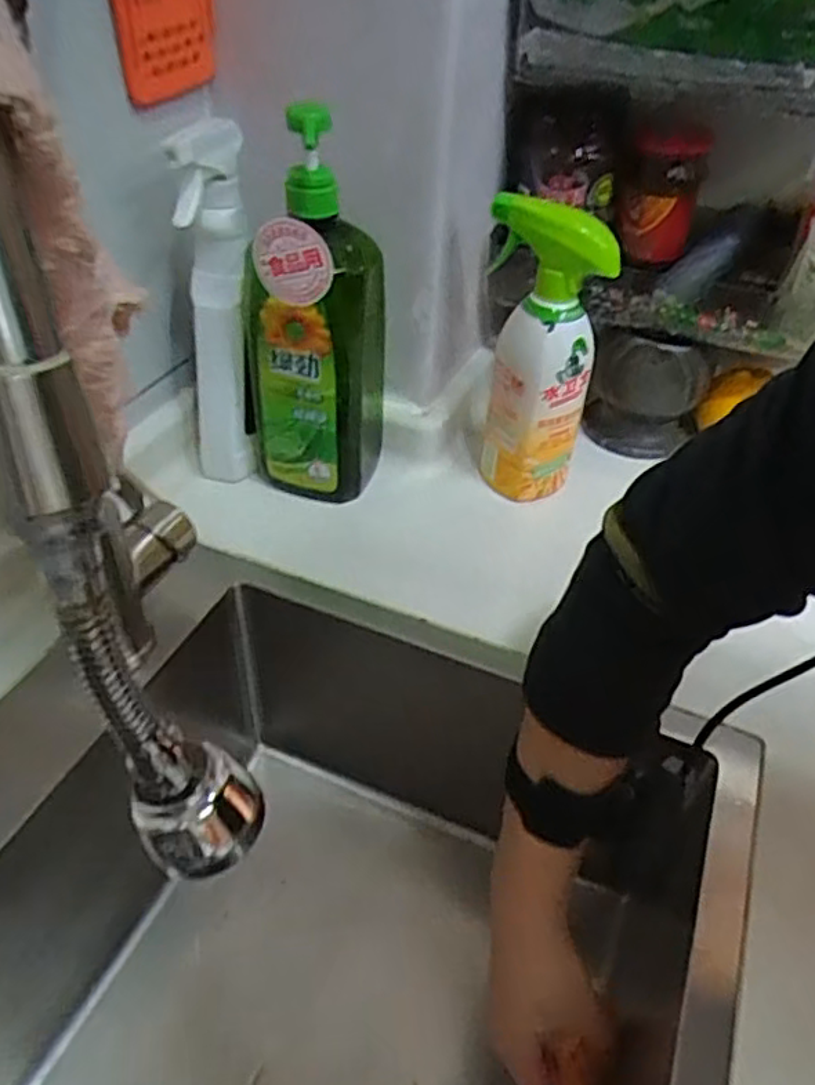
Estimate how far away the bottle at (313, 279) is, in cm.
58.0
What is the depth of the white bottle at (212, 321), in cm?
60.2
